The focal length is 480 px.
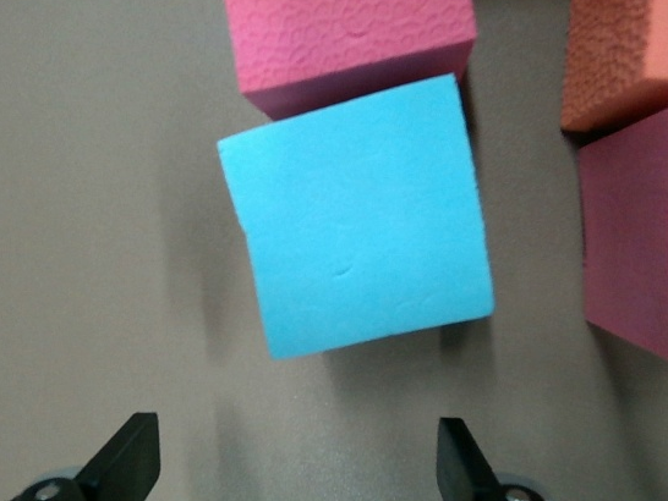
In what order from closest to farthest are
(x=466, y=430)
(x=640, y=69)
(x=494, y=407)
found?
(x=640, y=69) < (x=466, y=430) < (x=494, y=407)

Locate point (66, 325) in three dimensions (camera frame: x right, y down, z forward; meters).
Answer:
(-0.111, 0.031, 0.194)

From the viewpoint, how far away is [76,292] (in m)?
0.193

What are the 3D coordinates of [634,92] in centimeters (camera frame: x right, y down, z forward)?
(7.4, -3.9, 11.8)

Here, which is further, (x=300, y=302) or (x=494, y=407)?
(x=494, y=407)

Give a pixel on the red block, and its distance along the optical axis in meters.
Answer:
(350, 26), 0.116 meters

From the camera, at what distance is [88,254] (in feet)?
0.627

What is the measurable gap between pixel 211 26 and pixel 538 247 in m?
0.147

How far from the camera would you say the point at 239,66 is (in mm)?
120

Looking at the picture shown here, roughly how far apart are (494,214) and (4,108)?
0.652 feet

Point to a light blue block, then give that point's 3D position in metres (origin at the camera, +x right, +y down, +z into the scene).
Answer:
(363, 215), at (0.007, -0.009, 0.118)

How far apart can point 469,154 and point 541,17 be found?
8.6 cm

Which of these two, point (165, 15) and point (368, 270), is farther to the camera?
point (165, 15)

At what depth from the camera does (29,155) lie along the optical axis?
19.2 centimetres

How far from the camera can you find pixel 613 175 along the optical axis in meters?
0.140

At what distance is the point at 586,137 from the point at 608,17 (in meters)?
0.044

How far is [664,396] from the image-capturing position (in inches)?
6.58

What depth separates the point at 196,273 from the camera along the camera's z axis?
18.6 centimetres

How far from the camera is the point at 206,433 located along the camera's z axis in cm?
19.0
